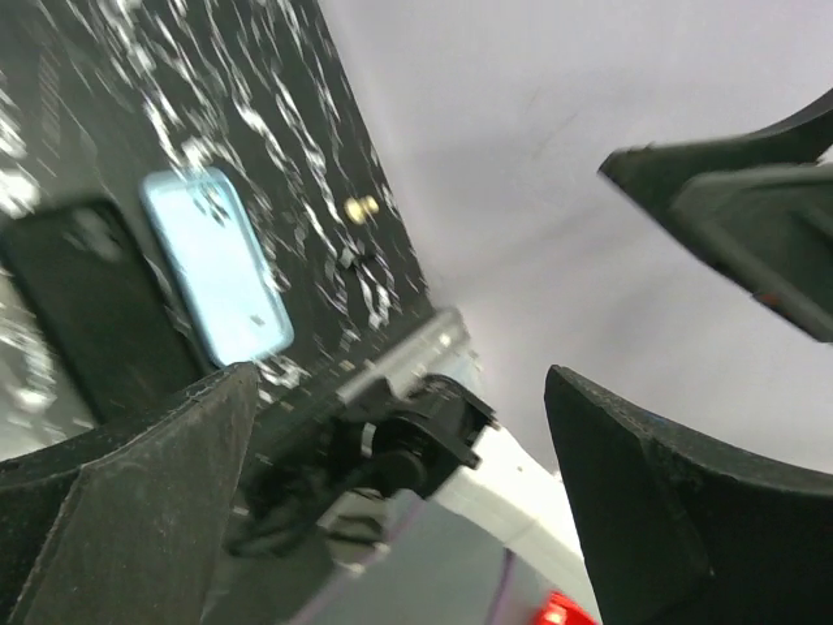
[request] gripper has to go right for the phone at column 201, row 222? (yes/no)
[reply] no
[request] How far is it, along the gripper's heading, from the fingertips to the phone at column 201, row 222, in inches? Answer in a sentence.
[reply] The approach depth from the fingertips to the phone at column 201, row 222 is about 9.2 in.
